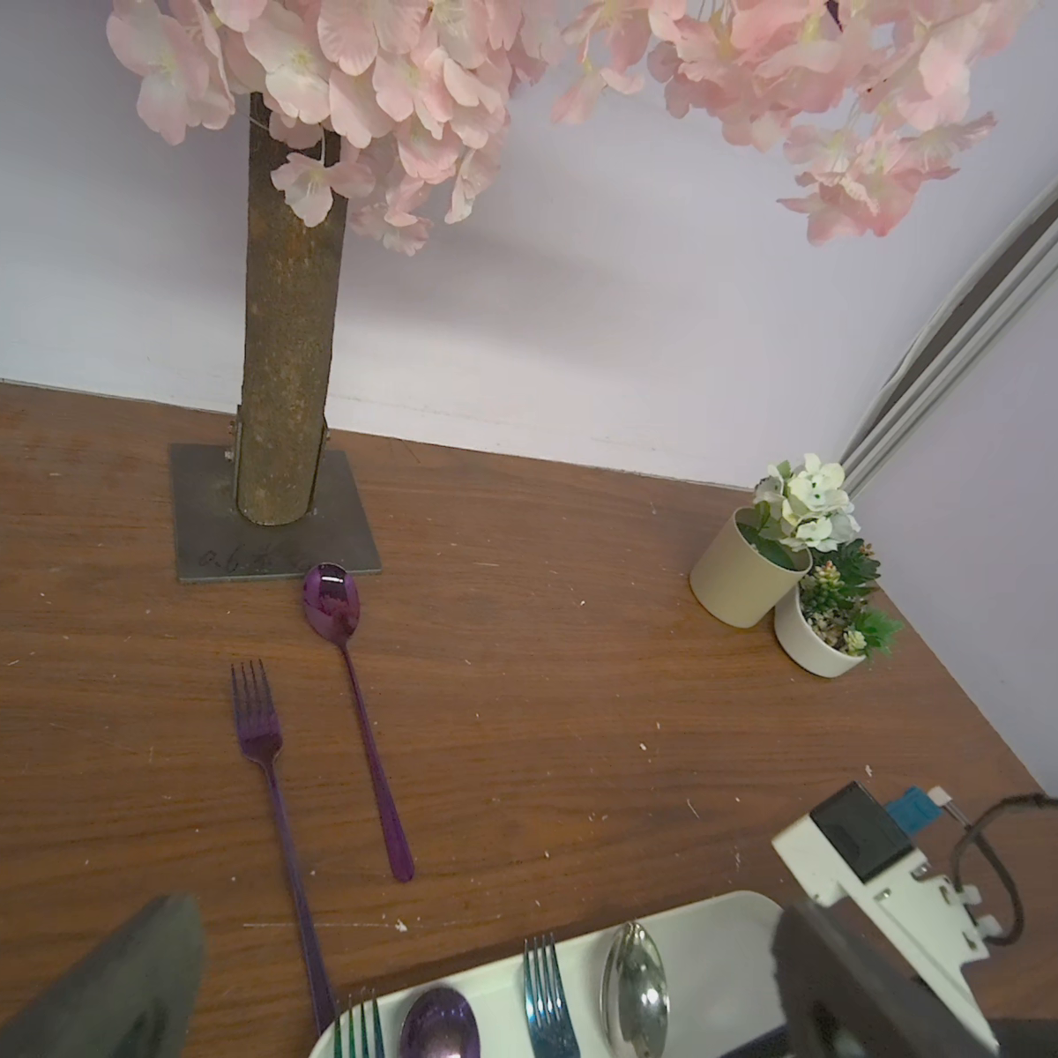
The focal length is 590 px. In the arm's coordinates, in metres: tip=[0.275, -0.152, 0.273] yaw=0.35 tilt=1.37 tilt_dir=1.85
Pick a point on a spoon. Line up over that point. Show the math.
Spoon: at (636, 979)
Spot straight below the gripper: below the picture
Offset right in the picture ≈ 0.173 m
Offset up in the picture ≈ 0.082 m
Picture right, in the arm's axes = (cos(yaw), sin(yaw)) = (cos(0.35), sin(0.35)) = (0.939, 0.343)
Picture up, in the arm's axes = (-sin(yaw), cos(yaw)) = (-0.343, 0.939)
Move = offset right · picture right + offset up · picture up = 0.173 · (0.939, 0.343) + 0.082 · (-0.343, 0.939) = (0.134, 0.136) m
Target = tip + move = (0.275, -0.152) + (0.134, 0.136) = (0.409, -0.016) m
Length of the move = √(0.134² + 0.136²) = 0.191 m
Lined up before moving (within 0.02 m)? 0.191 ≥ 0.02, so no
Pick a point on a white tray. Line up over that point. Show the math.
White tray: at (712, 938)
Spot straight below the gripper: below the picture
Offset right in the picture ≈ 0.247 m
Offset up in the picture ≈ 0.119 m
Picture right, in the arm's axes = (cos(yaw), sin(yaw)) = (cos(0.35), sin(0.35)) = (0.939, 0.343)
Picture up, in the arm's axes = (-sin(yaw), cos(yaw)) = (-0.343, 0.939)
Move = offset right · picture right + offset up · picture up = 0.247 · (0.939, 0.343) + 0.119 · (-0.343, 0.939) = (0.191, 0.196) m
Target = tip + move = (0.275, -0.152) + (0.191, 0.196) = (0.466, 0.044) m
Length of the move = √(0.191² + 0.196²) = 0.274 m
Lined up before moving (within 0.02 m)? 0.274 ≥ 0.02, so no
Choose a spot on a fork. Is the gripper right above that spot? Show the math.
Fork: at (254, 703)
Spot straight below the gripper: below the picture
Offset right in the picture ≈ -0.070 m
Offset up in the picture ≈ 0.208 m
Picture right, in the arm's axes = (cos(yaw), sin(yaw)) = (cos(0.35), sin(0.35)) = (0.939, 0.343)
Picture up, in the arm's axes = (-sin(yaw), cos(yaw)) = (-0.343, 0.939)
Move = offset right · picture right + offset up · picture up = -0.070 · (0.939, 0.343) + 0.208 · (-0.343, 0.939) = (-0.137, 0.171) m
Target = tip + move = (0.275, -0.152) + (-0.137, 0.171) = (0.138, 0.019) m
Length of the move = √((-0.137)² + 0.171²) = 0.219 m
Lined up (within 0.02 m)? 0.219 ≥ 0.02, so no
